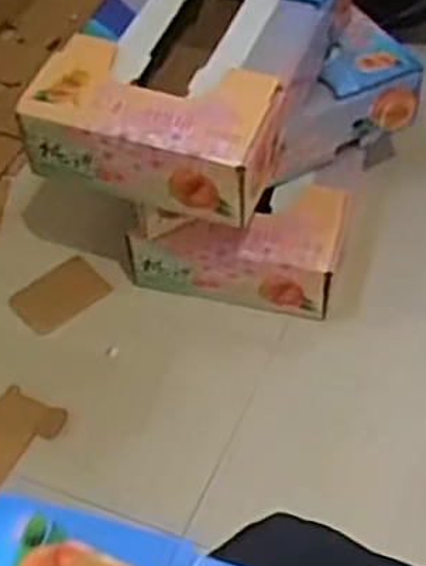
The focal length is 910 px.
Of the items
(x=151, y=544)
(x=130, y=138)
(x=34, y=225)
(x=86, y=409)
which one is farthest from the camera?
(x=34, y=225)

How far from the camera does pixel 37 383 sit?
1.084 metres

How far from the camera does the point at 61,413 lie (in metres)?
1.047

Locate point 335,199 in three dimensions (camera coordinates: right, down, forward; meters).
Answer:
(0.152, -0.104, 1.128)

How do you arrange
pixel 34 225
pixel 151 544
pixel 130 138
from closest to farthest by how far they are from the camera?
pixel 151 544
pixel 130 138
pixel 34 225

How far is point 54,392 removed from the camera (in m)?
1.079

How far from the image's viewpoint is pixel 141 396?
1.111m

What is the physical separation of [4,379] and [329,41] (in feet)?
1.824

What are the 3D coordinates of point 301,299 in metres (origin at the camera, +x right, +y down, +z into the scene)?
(0.109, 0.020, 1.115)

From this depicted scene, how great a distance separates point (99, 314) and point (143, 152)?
0.885 feet

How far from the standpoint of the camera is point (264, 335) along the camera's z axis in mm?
1144

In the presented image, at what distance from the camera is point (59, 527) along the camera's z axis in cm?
39.6

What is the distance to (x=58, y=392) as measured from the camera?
1081 mm

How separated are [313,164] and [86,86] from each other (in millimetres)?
306

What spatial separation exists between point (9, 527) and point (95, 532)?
3.7 centimetres

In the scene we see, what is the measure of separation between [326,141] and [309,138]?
0.037m

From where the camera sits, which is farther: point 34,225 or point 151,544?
point 34,225

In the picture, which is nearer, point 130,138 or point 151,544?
point 151,544

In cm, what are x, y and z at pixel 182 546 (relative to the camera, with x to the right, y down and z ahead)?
(-1.3, 11.6, 39.7)

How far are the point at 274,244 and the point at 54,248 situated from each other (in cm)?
32.9

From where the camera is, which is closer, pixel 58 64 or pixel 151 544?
pixel 151 544

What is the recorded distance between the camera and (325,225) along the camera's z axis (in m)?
1.104

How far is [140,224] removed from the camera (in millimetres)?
1094
